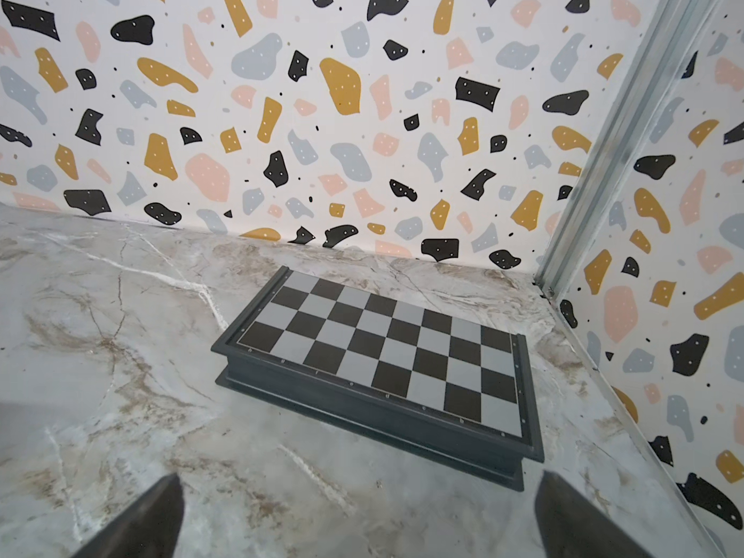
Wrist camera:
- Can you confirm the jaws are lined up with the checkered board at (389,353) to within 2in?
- No.
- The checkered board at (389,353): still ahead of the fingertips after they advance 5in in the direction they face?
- Yes.
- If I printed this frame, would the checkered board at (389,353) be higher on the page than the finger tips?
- Yes.
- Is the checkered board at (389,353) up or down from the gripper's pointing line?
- Down.
